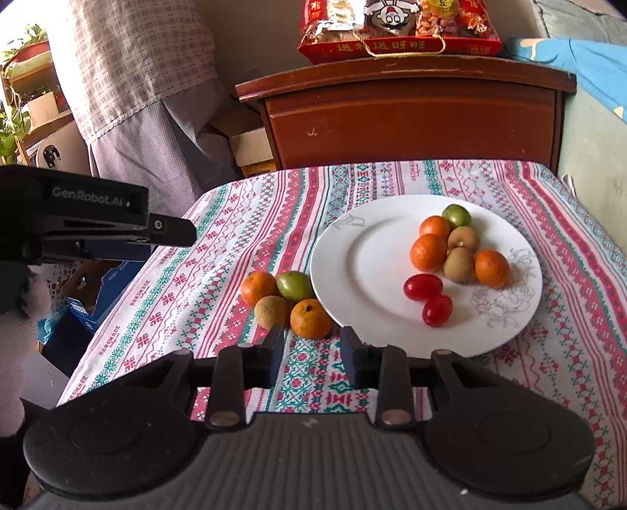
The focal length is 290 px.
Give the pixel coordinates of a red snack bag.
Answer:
[428,25]

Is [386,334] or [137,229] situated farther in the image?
[386,334]

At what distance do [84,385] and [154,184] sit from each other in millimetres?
473

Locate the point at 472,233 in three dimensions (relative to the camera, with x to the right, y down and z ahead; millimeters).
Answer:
(140, -26, 223)

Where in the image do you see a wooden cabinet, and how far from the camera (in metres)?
(412, 117), 0.341 metres

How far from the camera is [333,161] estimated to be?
41.6cm

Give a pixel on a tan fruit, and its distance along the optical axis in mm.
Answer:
[270, 310], 220 mm

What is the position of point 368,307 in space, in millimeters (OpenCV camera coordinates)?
(43, 32, 211)

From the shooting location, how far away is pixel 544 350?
153 millimetres

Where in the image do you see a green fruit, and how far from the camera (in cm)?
(294, 285), 23.3 cm

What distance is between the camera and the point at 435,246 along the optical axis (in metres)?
0.216

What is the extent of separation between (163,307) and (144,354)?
0.200 ft

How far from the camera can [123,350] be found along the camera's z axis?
239 mm

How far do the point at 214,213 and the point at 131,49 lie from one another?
406mm

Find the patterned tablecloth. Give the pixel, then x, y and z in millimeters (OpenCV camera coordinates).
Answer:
[243, 219], at (-89, -60, 381)

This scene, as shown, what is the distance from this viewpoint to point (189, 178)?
548 millimetres

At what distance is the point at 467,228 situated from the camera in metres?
0.229

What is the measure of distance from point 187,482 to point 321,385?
156 millimetres

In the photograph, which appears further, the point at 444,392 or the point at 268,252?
the point at 268,252

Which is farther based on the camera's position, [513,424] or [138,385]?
[138,385]

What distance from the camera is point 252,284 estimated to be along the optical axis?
244 millimetres

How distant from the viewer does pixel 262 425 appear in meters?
0.054

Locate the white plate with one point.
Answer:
(352, 251)
